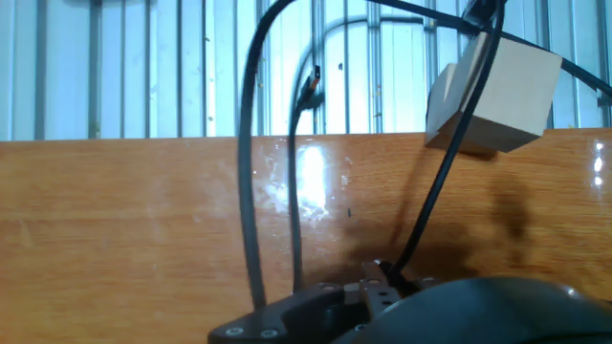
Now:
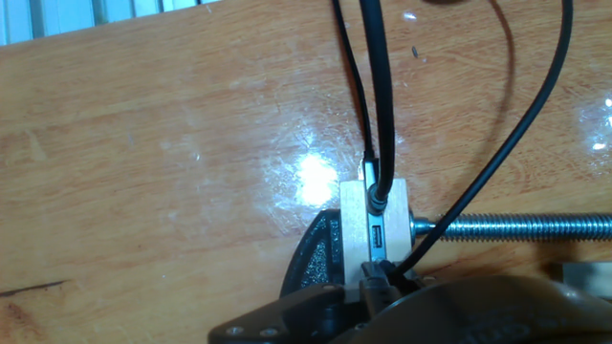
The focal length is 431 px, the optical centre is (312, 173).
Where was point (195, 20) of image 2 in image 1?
[174, 150]
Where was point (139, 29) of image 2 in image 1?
[125, 149]
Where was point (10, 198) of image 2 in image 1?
[0, 274]
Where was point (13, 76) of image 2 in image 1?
[13, 171]
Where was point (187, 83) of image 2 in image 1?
[159, 204]
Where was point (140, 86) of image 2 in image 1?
[119, 199]
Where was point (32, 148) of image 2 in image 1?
[23, 236]
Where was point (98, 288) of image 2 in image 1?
out of view
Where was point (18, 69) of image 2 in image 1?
[18, 165]
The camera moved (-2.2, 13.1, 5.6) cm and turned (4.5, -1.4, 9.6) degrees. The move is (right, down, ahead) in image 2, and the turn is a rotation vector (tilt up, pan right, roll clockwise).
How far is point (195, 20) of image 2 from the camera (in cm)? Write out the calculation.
Match in image 1: (174, 150)
Lens distortion: small
With the camera's turn undone = (174, 150) rotated by (-4.5, 1.4, -9.6) degrees = (186, 206)
Disparity in y = 206 - 20 = 186 px
Pixels from centre = 206 - 173 = 33 px
Depth = (focal length × move down - pixels from centre × move ahead) / disparity = (431 × 13.1 - 33 × 5.6) / 186 = (5646.1 - 184.8) / 186 = 5461.3 / 186 = 29.4 cm
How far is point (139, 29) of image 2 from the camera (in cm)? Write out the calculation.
Match in image 1: (125, 149)
Lens distortion: small
With the camera's turn undone = (125, 149) rotated by (-4.5, 1.4, -9.6) degrees = (139, 213)
Disparity in y = 213 - 29 = 184 px
Pixels from centre = 213 - 173 = 40 px
Depth = (focal length × move down - pixels from centre × move ahead) / disparity = (431 × 13.1 - 40 × 5.6) / 184 = (5646.1 - 224) / 184 = 5422.1 / 184 = 29.5 cm
